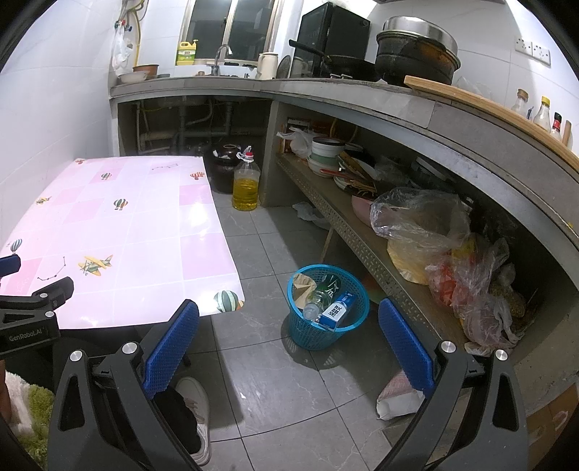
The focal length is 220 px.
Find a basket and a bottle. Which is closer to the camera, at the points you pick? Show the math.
Basket: at (306, 332), depth ~ 60.3 cm
Bottle: at (246, 175), depth ~ 123.9 cm
Compare the depths: 60.3 < 123.9
Answer: basket
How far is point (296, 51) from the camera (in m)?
1.22
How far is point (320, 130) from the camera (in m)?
1.16
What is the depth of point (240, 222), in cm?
122.6
